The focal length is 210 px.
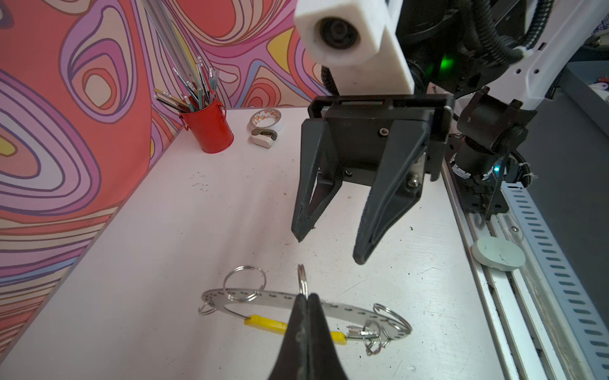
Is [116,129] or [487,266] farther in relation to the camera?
[116,129]

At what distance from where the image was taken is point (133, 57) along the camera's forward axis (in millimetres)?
550

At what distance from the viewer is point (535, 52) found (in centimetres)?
27.4

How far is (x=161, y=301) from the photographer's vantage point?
35.2 centimetres

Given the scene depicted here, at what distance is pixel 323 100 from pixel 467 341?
33.4 cm

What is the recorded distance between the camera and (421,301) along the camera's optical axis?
30.6cm

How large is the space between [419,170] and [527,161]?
472 mm

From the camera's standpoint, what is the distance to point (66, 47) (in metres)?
0.426

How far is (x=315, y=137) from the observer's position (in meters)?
0.150

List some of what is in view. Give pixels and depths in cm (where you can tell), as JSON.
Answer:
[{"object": "flat grey keyring", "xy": [263, 296]}, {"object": "tape roll", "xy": [265, 120], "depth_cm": 60.6}, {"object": "silver key", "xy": [360, 333]}, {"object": "yellow sleeve", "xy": [265, 323]}]

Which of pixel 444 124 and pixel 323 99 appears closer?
pixel 444 124

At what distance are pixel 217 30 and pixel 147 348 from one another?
708 millimetres

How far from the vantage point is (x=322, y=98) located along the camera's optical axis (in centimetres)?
17.0

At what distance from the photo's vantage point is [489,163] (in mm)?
381

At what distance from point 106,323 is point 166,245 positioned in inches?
5.20

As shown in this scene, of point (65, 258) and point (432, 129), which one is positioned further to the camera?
point (65, 258)

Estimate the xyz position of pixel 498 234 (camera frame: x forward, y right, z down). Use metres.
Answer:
(0.348, 0.314, 0.074)

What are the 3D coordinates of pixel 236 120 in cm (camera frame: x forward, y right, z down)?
(65.7, -21.6, -18.9)
